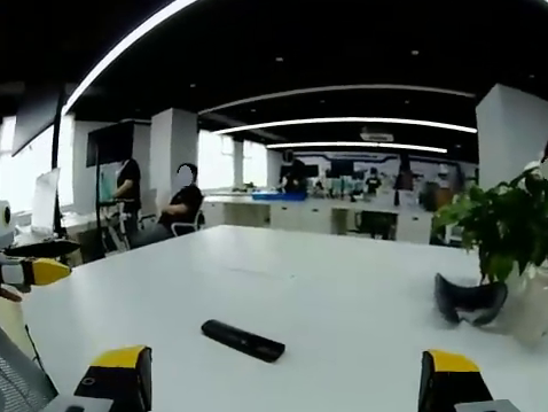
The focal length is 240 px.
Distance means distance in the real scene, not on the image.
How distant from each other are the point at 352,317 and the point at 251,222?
9.634 ft

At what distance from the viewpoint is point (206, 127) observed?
4.97 metres

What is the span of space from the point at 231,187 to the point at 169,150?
81.69 inches

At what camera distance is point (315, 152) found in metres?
5.36

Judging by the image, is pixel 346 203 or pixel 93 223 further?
pixel 346 203

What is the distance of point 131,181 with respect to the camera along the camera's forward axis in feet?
7.36

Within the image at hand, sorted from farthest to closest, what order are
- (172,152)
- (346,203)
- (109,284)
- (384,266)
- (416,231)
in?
(172,152) > (346,203) > (416,231) > (384,266) > (109,284)

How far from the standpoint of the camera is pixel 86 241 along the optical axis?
1.78m

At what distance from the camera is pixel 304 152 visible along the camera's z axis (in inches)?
213.74

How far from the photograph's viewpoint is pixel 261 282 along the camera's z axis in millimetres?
592

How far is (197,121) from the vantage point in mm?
4050

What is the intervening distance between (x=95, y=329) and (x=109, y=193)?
161.6 centimetres

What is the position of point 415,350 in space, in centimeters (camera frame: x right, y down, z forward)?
(22.7, 22.5, 28.8)

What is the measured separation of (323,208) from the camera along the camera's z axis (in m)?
2.68

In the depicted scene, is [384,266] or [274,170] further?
[274,170]

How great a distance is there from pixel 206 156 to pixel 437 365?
5243 millimetres

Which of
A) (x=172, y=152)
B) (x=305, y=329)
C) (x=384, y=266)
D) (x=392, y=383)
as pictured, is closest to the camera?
(x=392, y=383)

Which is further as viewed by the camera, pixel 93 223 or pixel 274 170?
pixel 274 170

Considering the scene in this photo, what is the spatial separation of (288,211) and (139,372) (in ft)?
9.16

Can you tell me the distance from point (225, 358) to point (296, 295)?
25.2 cm

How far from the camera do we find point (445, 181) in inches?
185.56

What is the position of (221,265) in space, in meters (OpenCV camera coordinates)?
(-0.161, 0.180, 0.713)

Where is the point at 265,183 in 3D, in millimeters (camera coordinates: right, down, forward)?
(-200, -533, 5616)
